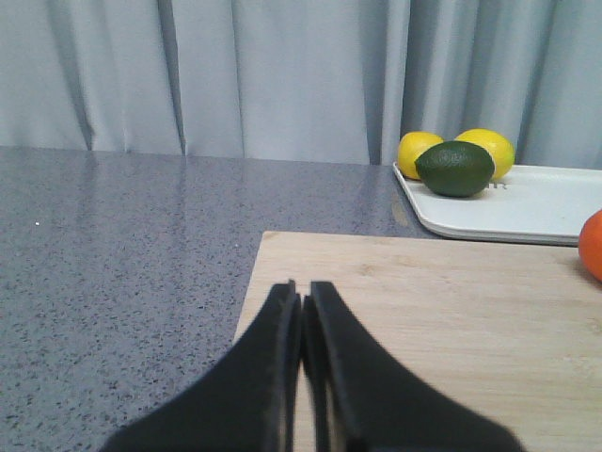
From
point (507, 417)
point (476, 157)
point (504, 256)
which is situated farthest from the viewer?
point (476, 157)

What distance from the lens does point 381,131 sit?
0.686 meters

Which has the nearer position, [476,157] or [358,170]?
[476,157]

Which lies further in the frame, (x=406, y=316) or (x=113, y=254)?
(x=113, y=254)

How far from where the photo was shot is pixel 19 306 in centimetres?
29.0

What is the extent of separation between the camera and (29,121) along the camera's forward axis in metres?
0.661

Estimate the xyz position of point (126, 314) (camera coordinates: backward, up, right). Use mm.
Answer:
(-287, -68, -108)

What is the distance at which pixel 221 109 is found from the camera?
65.5cm

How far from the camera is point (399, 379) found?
0.072 m

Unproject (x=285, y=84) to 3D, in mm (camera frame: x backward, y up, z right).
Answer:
(-650, 170, -23)

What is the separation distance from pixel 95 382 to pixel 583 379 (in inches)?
9.42

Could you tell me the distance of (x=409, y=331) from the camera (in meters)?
0.256

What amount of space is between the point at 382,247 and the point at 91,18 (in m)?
0.503

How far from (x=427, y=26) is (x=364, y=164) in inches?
8.18

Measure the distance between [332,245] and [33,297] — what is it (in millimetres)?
209

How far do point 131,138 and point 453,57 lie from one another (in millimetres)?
476

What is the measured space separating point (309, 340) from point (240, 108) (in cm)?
59.0

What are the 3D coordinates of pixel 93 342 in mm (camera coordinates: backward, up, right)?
(-260, -77, -117)

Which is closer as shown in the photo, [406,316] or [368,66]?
[406,316]

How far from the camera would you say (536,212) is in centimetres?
50.5

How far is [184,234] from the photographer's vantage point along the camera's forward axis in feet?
1.342

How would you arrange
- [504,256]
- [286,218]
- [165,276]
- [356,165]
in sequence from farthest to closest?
1. [356,165]
2. [286,218]
3. [504,256]
4. [165,276]

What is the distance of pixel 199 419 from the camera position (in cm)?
6.1
